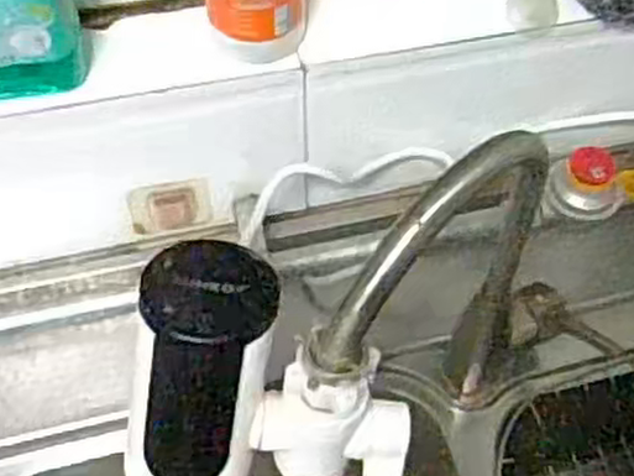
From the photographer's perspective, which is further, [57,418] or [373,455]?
[57,418]

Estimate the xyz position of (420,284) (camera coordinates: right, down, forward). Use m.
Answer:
(0.095, 0.042, 0.805)

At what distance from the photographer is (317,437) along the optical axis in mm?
443

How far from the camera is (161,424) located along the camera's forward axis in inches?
16.57

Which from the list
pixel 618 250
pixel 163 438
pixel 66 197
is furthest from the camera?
pixel 618 250

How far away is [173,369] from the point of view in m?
0.412

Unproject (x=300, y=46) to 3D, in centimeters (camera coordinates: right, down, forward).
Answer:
(-1.1, -13.7, 62.4)

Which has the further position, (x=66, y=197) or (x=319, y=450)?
(x=66, y=197)

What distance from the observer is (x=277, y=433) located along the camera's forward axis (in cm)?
44.6

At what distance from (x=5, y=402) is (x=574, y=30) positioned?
51.9 centimetres

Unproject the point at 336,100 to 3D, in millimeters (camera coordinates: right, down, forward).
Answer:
(15, -102, 646)

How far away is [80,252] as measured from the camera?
2.360 ft

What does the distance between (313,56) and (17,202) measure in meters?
0.255

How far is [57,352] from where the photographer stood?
73.3cm

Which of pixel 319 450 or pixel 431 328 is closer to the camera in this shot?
pixel 319 450

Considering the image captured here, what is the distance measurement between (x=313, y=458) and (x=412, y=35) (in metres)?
0.319

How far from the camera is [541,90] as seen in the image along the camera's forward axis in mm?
644

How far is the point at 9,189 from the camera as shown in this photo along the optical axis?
0.686 meters

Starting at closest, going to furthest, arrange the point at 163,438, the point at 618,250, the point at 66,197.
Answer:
1. the point at 163,438
2. the point at 66,197
3. the point at 618,250

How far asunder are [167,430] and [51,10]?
266 mm

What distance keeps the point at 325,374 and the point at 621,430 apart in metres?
0.460

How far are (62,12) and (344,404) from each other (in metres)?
0.298

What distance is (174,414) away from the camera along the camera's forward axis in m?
0.420
